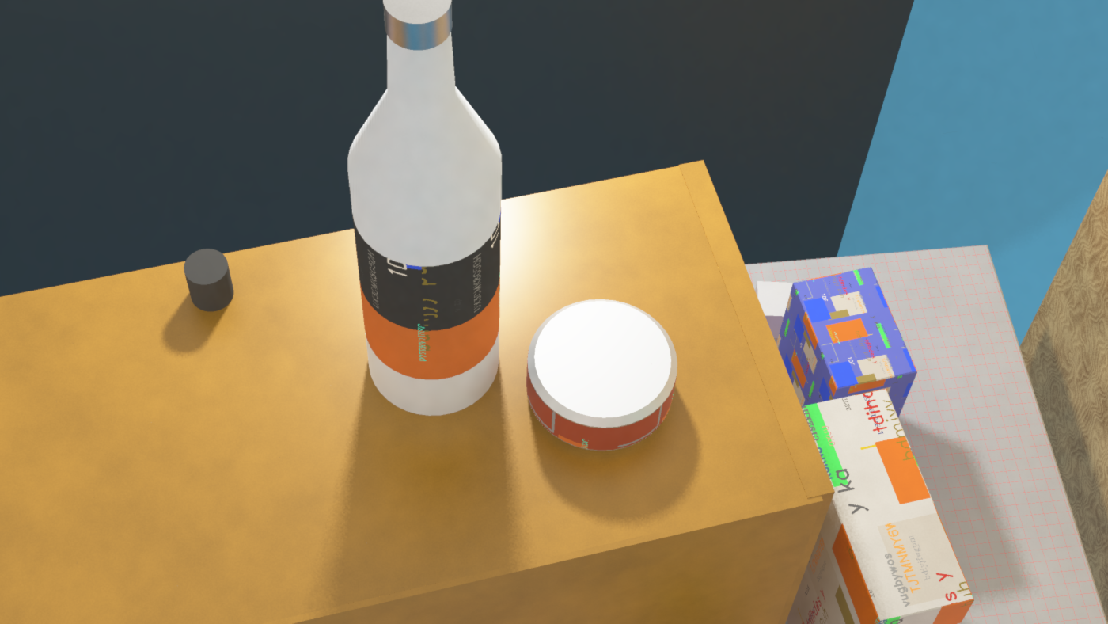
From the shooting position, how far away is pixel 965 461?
1.346 meters

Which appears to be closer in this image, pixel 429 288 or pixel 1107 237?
pixel 429 288

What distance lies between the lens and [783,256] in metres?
1.983

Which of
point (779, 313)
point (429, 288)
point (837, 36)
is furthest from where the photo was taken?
point (837, 36)

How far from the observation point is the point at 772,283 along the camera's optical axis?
139.3 centimetres

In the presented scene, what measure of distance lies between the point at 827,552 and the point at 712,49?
26.44 inches

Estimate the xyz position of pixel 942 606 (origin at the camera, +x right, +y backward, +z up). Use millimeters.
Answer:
(242, -1063, -183)

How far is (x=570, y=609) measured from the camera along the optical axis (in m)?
0.990

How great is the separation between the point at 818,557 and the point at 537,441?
0.281 metres

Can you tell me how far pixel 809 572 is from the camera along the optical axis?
3.888ft

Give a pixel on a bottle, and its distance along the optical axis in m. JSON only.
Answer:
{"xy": [426, 223], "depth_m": 0.821}

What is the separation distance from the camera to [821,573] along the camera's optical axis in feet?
3.793

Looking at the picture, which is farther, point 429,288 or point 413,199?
point 429,288

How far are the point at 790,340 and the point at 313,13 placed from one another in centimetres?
57.0

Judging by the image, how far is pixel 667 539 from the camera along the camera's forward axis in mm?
943

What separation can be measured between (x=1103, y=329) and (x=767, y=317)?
30.1 centimetres

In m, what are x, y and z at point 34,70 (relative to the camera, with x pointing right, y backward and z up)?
(-0.478, -1.570, 0.223)

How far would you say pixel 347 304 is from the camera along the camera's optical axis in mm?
1016

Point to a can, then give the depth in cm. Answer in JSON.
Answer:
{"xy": [601, 374], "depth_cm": 95.5}
